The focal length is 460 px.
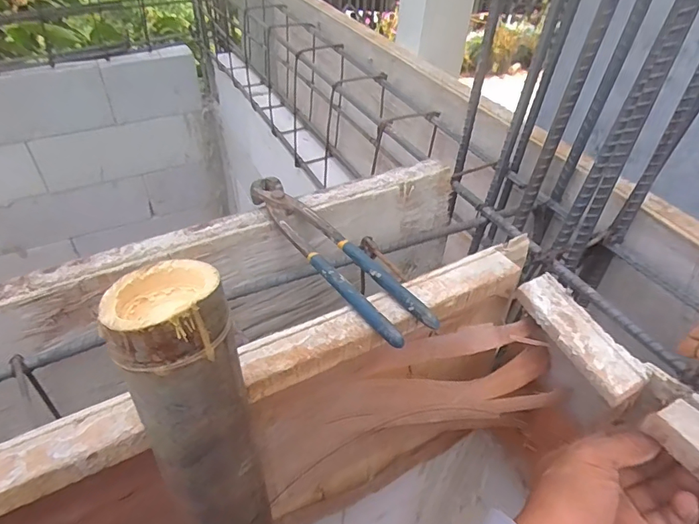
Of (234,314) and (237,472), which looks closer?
(237,472)

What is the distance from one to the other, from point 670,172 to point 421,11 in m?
1.212

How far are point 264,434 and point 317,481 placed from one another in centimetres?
12.7

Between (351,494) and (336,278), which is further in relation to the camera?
(351,494)

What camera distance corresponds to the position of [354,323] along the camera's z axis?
1.099 ft

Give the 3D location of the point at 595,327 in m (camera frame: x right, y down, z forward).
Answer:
(0.194, 0.052, 0.366)

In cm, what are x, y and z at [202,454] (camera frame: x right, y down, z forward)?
(-7.4, 9.7, 23.0)

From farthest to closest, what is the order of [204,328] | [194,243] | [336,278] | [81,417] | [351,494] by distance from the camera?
[351,494]
[194,243]
[336,278]
[81,417]
[204,328]

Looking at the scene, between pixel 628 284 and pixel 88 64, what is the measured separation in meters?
1.564

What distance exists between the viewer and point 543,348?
16.56 inches

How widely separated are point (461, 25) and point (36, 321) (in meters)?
2.098

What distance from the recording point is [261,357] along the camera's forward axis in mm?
311

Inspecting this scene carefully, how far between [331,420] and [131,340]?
0.256 metres

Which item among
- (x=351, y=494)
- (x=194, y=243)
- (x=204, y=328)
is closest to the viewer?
(x=204, y=328)

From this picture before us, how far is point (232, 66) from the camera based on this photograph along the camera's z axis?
129.6 centimetres

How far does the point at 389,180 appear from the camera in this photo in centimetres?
49.2

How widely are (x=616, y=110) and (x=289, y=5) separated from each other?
877mm

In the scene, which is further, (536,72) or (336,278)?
(536,72)

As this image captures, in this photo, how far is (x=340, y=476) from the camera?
486 millimetres

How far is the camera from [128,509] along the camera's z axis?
0.340 meters

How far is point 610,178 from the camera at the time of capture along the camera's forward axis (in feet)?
1.229

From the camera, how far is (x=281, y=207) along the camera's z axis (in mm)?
428

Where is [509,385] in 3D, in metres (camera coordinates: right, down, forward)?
(0.142, 0.110, 0.410)
